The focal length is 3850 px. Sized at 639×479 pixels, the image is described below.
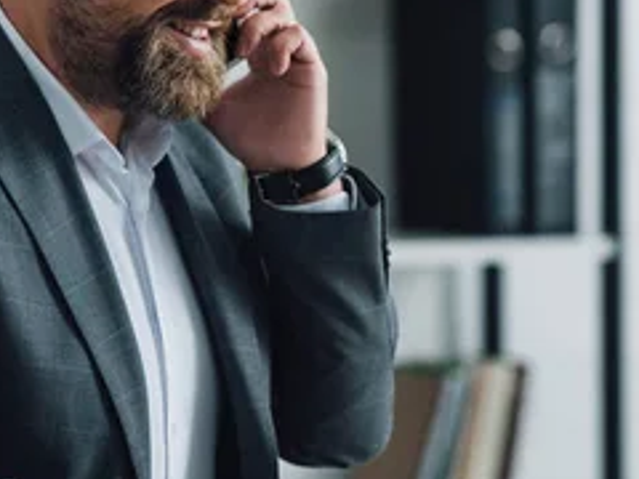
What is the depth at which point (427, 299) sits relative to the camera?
5551 mm

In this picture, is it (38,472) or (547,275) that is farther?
(547,275)

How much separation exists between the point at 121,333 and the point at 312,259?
0.35 meters

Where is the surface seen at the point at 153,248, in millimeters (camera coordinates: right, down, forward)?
(-135, 8, 3130)

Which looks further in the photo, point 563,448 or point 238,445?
point 563,448

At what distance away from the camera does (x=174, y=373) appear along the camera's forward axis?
309 centimetres

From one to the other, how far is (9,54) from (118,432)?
33 centimetres

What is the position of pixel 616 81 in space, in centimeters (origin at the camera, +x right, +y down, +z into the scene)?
(40, -22, 524)

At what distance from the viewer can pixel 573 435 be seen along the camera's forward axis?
571cm

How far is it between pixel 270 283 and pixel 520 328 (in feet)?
7.97

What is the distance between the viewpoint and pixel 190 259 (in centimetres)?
313

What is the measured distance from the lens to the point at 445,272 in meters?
5.56

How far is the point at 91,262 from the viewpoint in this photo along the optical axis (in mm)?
2871

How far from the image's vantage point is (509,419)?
5.32 meters

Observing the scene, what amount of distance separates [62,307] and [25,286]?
0.04 m

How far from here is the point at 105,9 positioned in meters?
3.04

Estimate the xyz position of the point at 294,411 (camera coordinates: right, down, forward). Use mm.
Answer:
(-22, 147, 3306)

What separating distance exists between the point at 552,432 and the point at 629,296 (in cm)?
23

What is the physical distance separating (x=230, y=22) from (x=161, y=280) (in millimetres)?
223

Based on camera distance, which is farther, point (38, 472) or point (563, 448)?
point (563, 448)

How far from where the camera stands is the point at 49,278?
2.83 metres
